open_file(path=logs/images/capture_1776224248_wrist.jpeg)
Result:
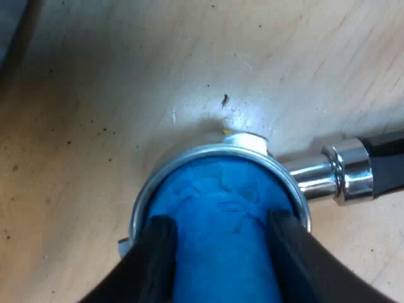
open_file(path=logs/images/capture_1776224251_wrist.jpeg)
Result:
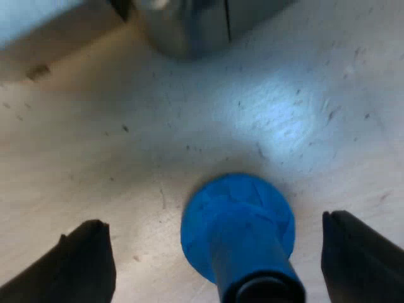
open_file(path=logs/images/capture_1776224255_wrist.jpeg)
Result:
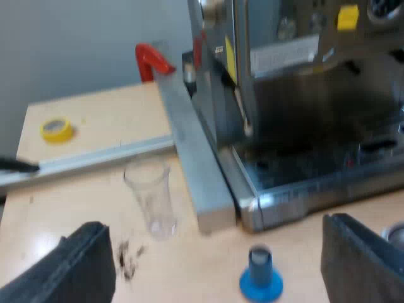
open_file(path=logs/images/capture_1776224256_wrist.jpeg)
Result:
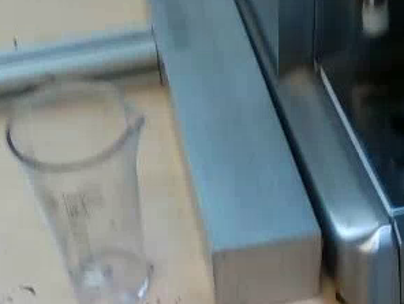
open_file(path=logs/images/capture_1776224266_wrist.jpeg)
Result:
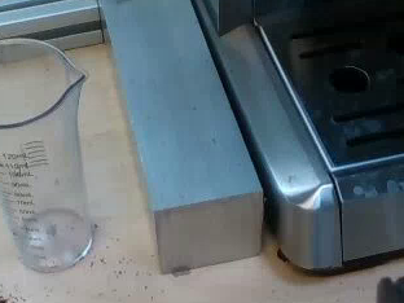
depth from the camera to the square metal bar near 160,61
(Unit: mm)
420 mm
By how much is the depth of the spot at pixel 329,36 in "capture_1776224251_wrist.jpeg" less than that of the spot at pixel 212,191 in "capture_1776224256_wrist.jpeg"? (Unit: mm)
234 mm
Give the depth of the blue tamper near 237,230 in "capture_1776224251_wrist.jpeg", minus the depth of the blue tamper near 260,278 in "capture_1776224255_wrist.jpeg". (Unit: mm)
-284 mm
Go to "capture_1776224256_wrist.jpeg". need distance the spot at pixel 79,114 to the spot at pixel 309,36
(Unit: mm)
137 mm
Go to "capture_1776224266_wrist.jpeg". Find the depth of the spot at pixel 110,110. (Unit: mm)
468 mm
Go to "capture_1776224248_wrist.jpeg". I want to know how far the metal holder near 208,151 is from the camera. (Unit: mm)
109 mm
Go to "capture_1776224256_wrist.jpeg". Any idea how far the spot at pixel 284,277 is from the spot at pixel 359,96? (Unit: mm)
104 mm
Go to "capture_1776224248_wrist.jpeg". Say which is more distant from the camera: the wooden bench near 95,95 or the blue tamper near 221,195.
the wooden bench
